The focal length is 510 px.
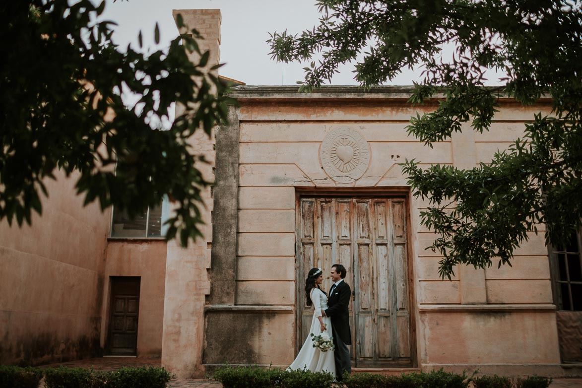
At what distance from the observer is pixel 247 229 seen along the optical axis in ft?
33.0

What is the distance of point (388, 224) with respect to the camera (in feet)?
33.7

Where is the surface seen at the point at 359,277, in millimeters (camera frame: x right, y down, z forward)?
(1357, 1635, 10078)

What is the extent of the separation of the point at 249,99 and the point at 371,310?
191 inches

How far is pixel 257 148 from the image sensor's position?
1038 cm

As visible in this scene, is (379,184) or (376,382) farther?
(379,184)

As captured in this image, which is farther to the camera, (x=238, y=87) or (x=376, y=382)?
(x=238, y=87)

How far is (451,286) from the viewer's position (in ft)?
31.9

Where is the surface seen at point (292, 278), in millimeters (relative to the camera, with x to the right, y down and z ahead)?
(38, 1607, 9789)

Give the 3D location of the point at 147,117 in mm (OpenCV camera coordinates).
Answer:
(-927, -494, 3299)

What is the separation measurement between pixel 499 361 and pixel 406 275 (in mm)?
2242

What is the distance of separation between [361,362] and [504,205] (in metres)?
5.29

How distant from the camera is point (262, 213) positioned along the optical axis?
398 inches

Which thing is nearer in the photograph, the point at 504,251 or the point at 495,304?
the point at 504,251

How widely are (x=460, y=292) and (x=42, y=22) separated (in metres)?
8.47

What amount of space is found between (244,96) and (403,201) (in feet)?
12.7

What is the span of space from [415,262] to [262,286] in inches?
118

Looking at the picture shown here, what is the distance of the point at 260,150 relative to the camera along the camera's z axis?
10375mm

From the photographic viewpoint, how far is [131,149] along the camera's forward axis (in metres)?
3.11

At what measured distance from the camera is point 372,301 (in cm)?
999

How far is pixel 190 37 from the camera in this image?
3.28m
